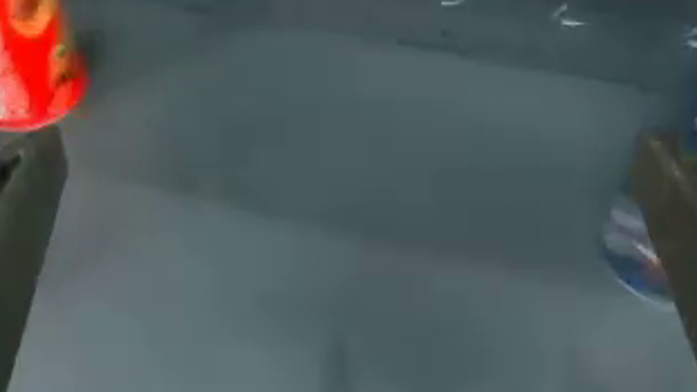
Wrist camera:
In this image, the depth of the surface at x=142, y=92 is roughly 44 centimeters.
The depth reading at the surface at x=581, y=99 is 46 centimeters.
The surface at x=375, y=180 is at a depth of 41 centimeters.
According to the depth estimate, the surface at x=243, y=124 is 43 centimeters from the camera.
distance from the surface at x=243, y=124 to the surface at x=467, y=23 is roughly 15 centimeters
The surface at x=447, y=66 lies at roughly 47 centimeters from the camera.
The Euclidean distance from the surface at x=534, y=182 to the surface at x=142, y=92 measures 24 centimeters.
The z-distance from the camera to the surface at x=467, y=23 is 46 centimeters.
